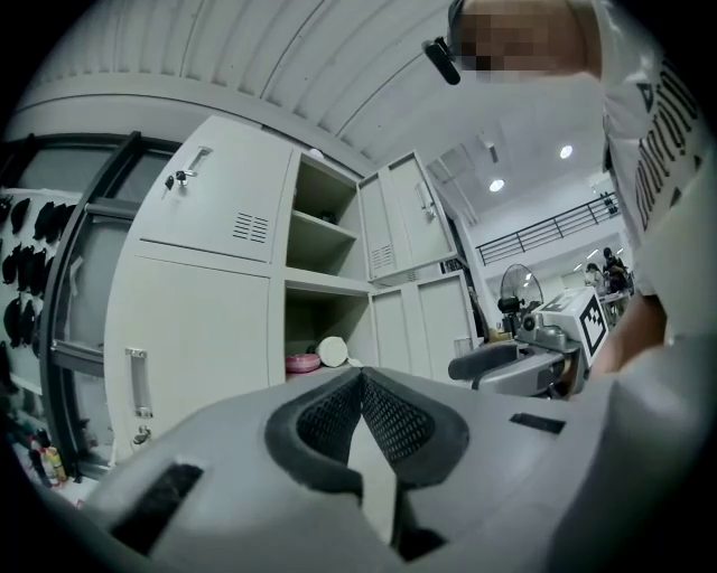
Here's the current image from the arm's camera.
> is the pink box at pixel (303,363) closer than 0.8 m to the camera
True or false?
true
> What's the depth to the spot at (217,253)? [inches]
10.2 in
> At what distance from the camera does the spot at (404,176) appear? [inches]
19.7 in
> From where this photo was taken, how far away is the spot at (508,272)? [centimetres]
442.1 cm
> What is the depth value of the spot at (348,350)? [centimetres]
56.0 cm
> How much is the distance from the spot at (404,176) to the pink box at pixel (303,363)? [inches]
25.6 in
